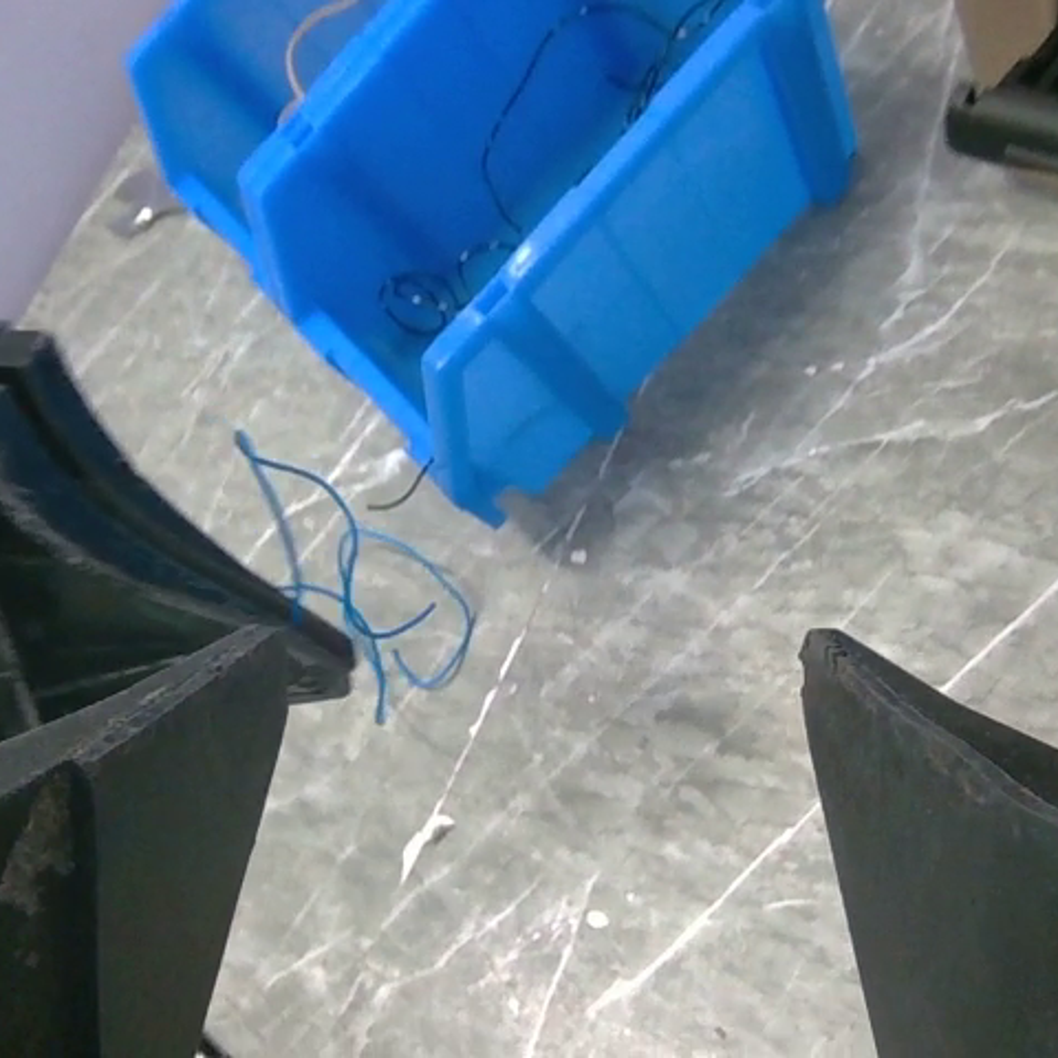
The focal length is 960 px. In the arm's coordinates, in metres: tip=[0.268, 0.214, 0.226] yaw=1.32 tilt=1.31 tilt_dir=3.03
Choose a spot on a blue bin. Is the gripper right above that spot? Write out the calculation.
Blue bin: pixel (541, 164)
Going straight down, the gripper lands at: (849, 800)
Gap right in the image ≈ -0.113 m
Gap up in the image ≈ 0.308 m
Image right, in the arm's axes = (cos(yaw), sin(yaw)) = (cos(1.32), sin(1.32)) = (0.248, 0.969)
Image up, in the arm's axes = (-sin(yaw), cos(yaw)) = (-0.969, 0.248)
Move = gap right × image right + gap up × image up = -0.113 × (0.248, 0.969) + 0.308 × (-0.969, 0.248) = (-0.326, -0.033) m
Target = tip + move = (0.268, 0.214) + (-0.326, -0.033) = (-0.058, 0.181) m
Length of the move = √((-0.326)² + (-0.033)²) = 0.328 m
Lined up (within 0.02 m)? 0.328 ≥ 0.02, so no
